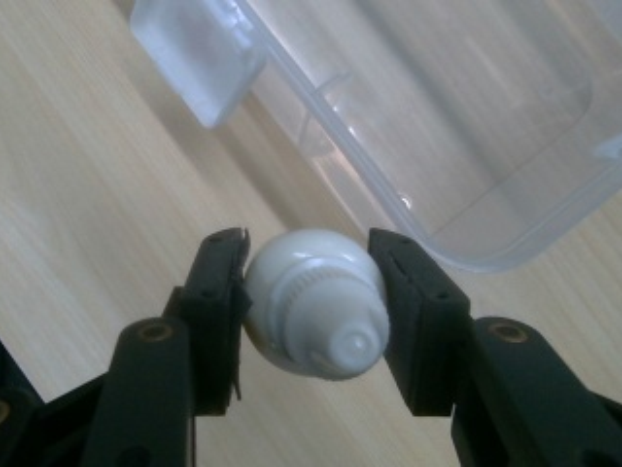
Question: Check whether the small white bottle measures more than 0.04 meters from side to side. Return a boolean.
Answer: False

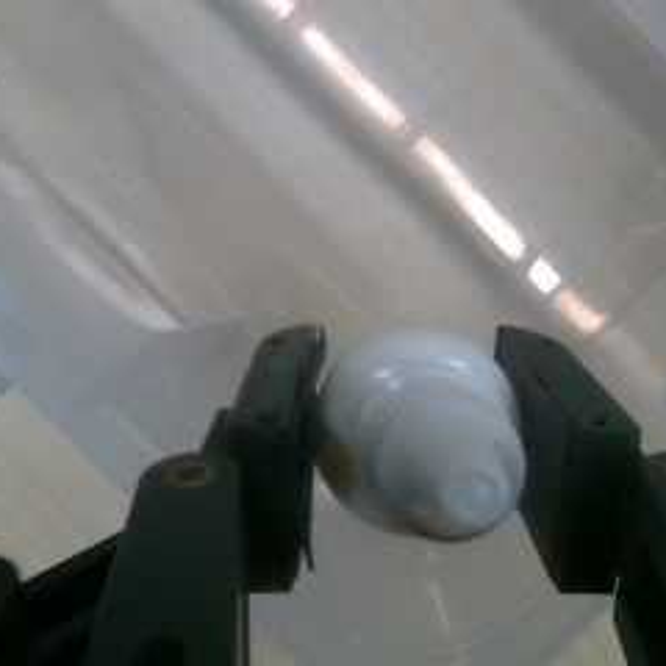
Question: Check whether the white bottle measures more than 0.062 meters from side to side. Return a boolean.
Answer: False

